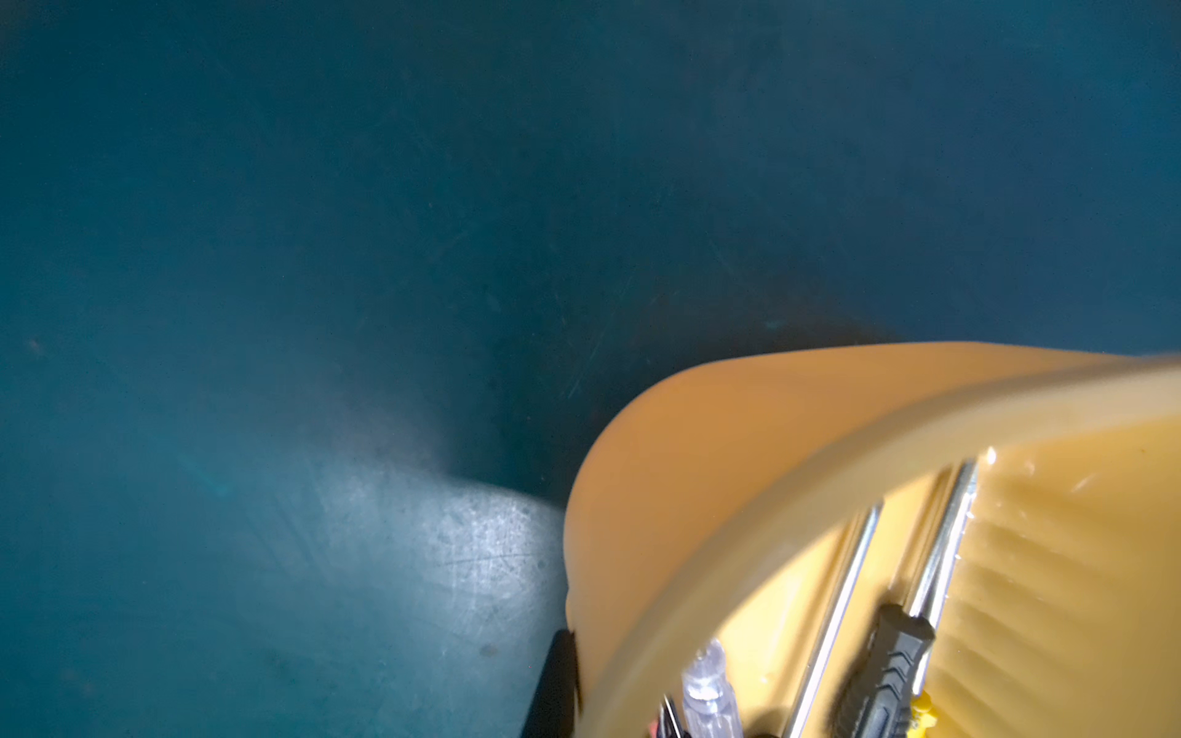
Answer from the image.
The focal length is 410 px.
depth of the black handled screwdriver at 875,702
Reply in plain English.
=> The camera sees the black handled screwdriver at 875,702 at a depth of 145 mm.
